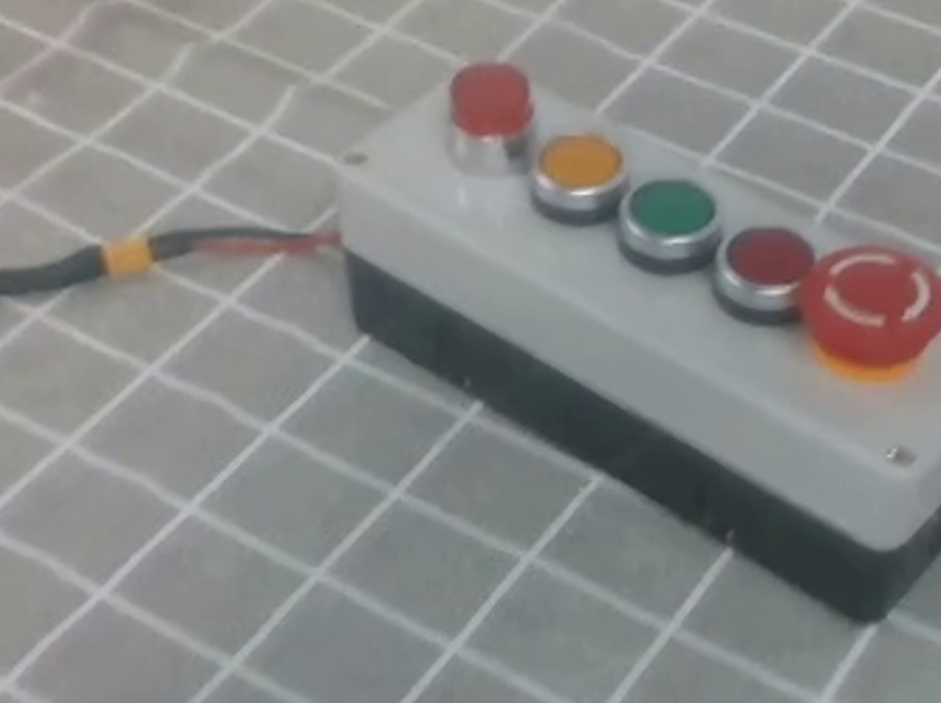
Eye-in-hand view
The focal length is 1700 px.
1. How far away from the viewer does the big red mushroom button @ (874, 300) sit? [mm] Format: JSON
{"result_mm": 448}
2. How wide must the gripper open to fit around the big red mushroom button @ (874, 300)? [mm] Format: JSON
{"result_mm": 37}
